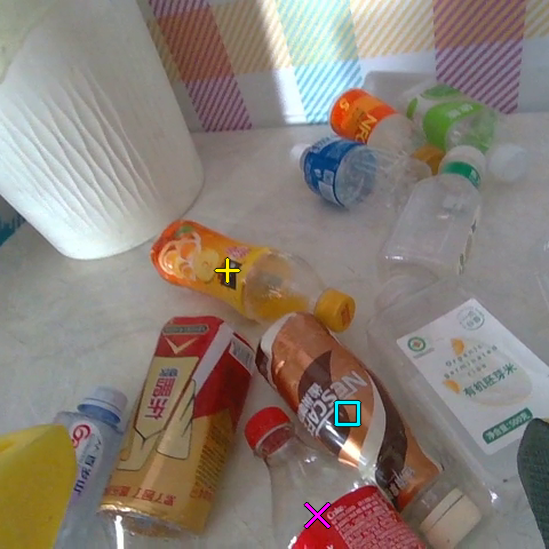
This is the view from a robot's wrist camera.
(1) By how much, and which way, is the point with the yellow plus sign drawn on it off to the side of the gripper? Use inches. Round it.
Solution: 2 inches to the left, approximately.
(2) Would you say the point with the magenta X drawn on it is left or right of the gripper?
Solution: Right, as far as I can tell.
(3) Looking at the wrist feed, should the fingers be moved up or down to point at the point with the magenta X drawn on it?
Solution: Move the hand down.
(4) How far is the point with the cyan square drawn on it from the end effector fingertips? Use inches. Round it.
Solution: About 7 inches.
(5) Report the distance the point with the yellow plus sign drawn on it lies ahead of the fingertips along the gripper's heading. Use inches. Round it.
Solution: About 11 inches along the axis.
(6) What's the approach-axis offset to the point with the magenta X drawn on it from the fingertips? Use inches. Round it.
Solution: Around 3 inches forward.
